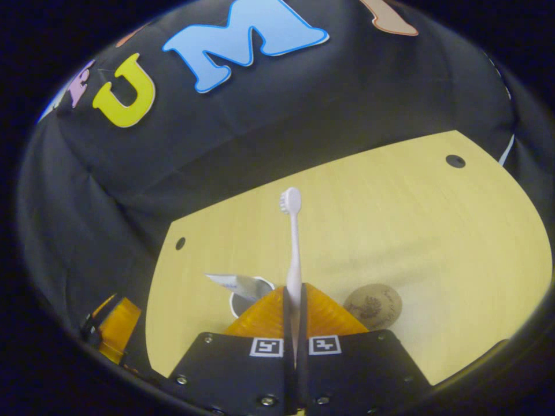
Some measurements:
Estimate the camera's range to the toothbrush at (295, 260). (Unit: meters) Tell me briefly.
The camera is separated from the toothbrush at (295, 260) by 0.145 meters.
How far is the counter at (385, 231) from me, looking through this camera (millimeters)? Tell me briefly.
Seen from the camera, the counter at (385, 231) lies at a depth of 307 millimeters.
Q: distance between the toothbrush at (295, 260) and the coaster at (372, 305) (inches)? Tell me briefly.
The estimated distance from the coaster at (372, 305) to the toothbrush at (295, 260) is 7.6 inches.
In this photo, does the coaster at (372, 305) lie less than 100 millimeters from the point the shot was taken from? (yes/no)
No.
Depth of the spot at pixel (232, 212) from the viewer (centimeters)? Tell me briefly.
The estimated depth of the spot at pixel (232, 212) from the camera is 58.8 centimeters.
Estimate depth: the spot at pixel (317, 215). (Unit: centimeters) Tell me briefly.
Relative to the camera, the spot at pixel (317, 215) sits at a depth of 41.6 centimeters.
